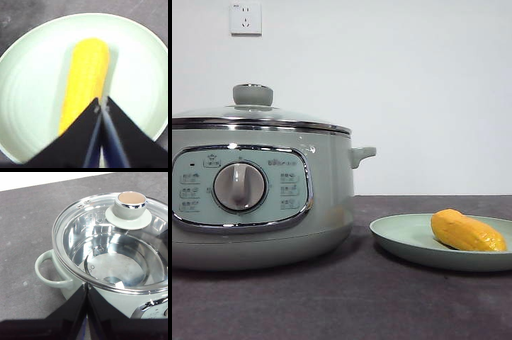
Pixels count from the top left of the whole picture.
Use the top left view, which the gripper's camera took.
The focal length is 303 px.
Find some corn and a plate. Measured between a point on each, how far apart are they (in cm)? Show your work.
Corn: at (84, 78), depth ≈ 30.0 cm
Plate: at (150, 61), depth ≈ 34.4 cm
Gap in the image plane ≈ 7.4 cm
Depth gap = 34.4 - 30.0 = 4.4 cm
Straight-line distance = √(gap in the image plane² + depth gap²) = √(7.4² + 4.4²) = 8.6 cm
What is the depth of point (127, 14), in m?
0.411
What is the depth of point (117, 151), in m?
0.089
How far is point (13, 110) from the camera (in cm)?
32.2
